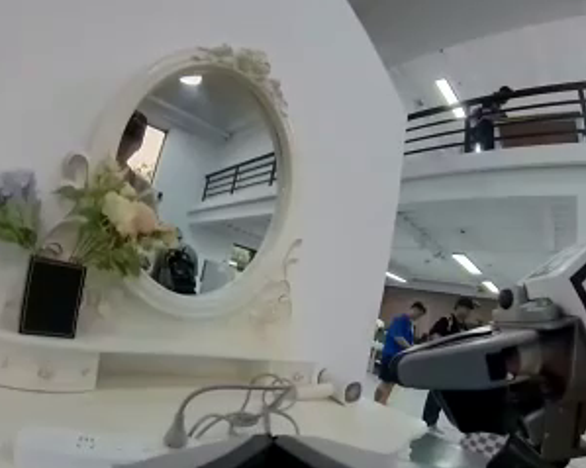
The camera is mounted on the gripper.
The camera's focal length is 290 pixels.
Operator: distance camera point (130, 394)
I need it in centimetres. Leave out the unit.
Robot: 44.0
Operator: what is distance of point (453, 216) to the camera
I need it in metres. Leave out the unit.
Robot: 4.219
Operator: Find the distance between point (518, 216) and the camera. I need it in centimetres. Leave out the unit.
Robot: 349.8
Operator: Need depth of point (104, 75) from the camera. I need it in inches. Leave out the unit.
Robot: 21.1
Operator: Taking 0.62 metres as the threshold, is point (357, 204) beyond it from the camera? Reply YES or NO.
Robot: YES.
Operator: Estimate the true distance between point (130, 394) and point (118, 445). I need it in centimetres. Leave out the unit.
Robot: 20.6
